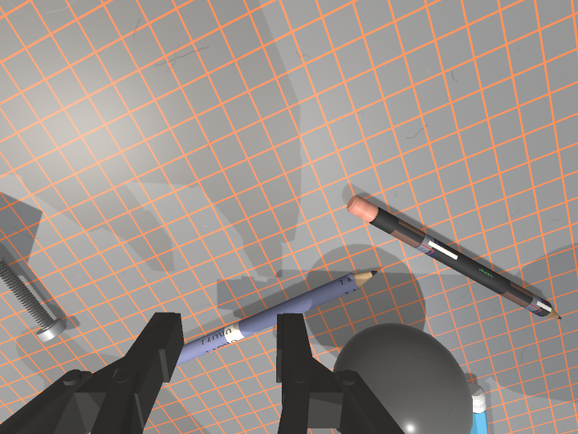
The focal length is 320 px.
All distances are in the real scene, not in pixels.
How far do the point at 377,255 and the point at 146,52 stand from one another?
0.416ft

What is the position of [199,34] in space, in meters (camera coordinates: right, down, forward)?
(-0.033, -0.068, 0.118)

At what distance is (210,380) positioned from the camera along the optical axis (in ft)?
0.570

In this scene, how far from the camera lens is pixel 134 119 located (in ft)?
0.422

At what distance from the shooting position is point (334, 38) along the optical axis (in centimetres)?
11.8

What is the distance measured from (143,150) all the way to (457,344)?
0.177 m

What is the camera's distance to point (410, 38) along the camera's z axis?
11.8cm

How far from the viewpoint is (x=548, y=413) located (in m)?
0.178

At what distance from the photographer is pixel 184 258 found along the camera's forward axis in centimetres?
14.9

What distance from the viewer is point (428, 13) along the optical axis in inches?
4.52

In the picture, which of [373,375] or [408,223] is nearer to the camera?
[373,375]

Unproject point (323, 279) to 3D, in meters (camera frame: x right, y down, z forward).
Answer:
(0.017, 0.030, 0.152)

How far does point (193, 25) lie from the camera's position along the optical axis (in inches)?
4.62

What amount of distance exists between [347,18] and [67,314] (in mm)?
186

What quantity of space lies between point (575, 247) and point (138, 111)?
0.654ft

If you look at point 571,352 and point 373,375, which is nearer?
point 373,375
